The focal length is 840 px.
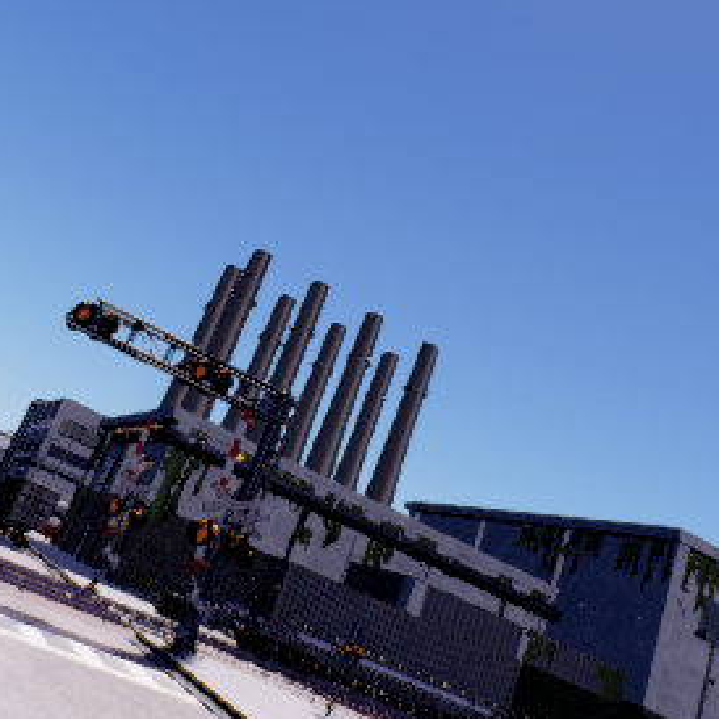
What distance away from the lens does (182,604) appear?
38344mm

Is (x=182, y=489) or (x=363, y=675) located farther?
(x=182, y=489)

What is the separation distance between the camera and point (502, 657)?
3932cm

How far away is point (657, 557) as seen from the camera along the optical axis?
5698cm

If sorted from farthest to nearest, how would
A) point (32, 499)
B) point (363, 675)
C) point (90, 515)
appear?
point (90, 515) → point (32, 499) → point (363, 675)

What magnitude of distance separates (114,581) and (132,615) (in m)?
17.6

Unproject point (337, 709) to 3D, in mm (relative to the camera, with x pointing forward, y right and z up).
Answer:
(29507, -958, -11892)

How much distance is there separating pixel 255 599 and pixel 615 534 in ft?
106

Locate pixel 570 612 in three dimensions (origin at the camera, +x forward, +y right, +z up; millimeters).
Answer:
(61037, 14148, -17382)

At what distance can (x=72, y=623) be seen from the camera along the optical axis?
948 inches

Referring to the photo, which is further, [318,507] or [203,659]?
[318,507]

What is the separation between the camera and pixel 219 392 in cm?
2744

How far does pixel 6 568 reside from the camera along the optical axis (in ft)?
96.6

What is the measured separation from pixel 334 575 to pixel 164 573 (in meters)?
11.2

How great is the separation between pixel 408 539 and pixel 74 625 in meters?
34.9

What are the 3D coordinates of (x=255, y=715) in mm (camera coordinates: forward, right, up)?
(19438, -2470, -8028)

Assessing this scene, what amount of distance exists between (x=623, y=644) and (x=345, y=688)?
25.4m

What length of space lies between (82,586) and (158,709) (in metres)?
20.5

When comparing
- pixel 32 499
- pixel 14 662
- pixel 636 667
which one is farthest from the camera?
pixel 636 667

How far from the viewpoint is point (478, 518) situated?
7315 cm

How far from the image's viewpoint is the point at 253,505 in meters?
26.3

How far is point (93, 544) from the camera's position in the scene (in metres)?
57.0

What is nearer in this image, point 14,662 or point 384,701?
point 14,662
